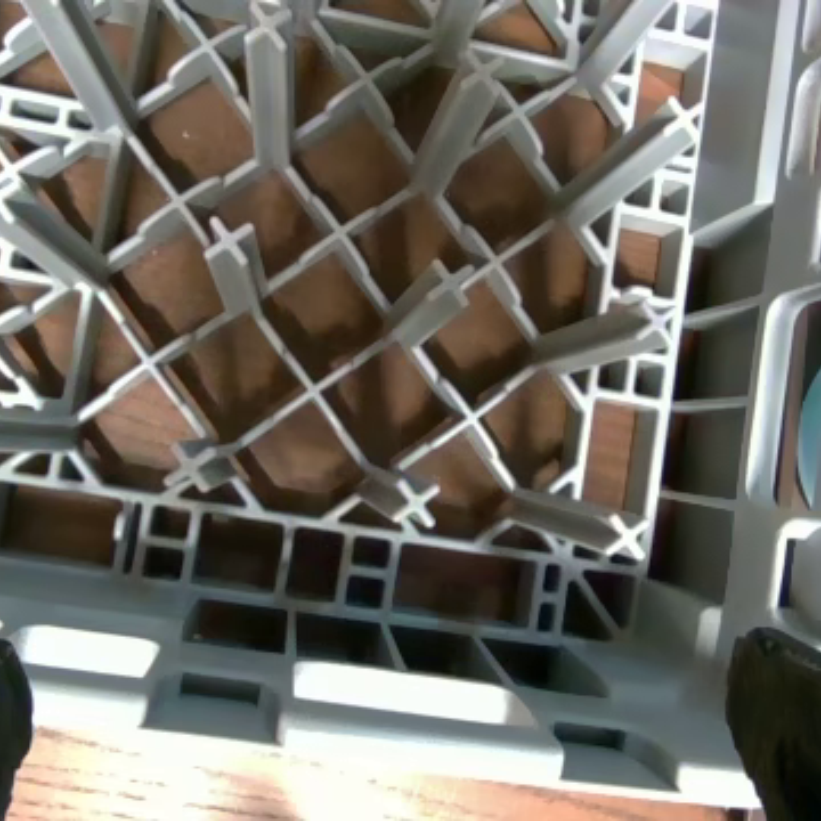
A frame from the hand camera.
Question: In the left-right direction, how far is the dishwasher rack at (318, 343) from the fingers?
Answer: Left: 1.8cm.

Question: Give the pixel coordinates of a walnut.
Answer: I don't see a walnut.

